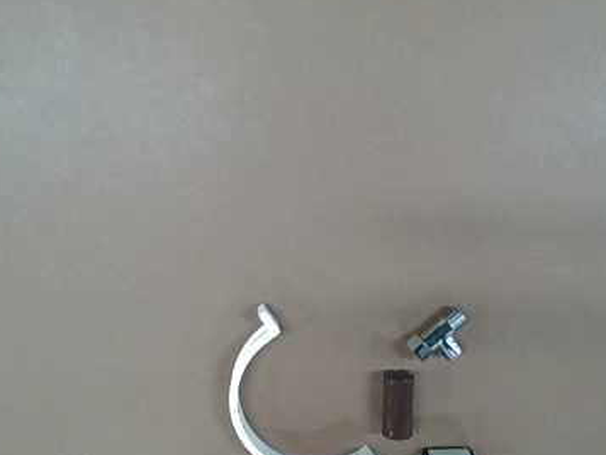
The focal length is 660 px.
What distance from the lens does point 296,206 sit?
0.603m

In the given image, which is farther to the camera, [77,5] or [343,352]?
[343,352]

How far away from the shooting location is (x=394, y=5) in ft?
1.919

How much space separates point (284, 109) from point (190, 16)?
0.367 feet

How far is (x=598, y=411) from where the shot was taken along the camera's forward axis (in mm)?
641

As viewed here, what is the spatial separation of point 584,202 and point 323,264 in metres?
0.255

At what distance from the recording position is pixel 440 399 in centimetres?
63.1

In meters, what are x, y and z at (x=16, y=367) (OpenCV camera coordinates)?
(-0.264, 0.129, 0.610)

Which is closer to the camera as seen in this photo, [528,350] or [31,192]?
[31,192]

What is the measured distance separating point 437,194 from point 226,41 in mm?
232

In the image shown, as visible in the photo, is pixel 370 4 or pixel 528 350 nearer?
pixel 370 4

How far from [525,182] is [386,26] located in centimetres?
19.2

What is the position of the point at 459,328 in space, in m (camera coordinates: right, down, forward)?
(0.150, 0.097, 0.622)

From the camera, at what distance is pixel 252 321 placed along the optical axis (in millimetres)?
614

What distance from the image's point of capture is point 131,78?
0.583 meters

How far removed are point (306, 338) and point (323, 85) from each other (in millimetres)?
233

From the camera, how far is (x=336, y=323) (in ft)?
2.026

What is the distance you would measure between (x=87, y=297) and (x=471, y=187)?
367 millimetres

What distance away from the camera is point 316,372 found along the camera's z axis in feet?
2.043

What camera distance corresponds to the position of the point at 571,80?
600 mm

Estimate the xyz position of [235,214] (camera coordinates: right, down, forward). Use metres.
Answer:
(-0.061, -0.011, 0.601)
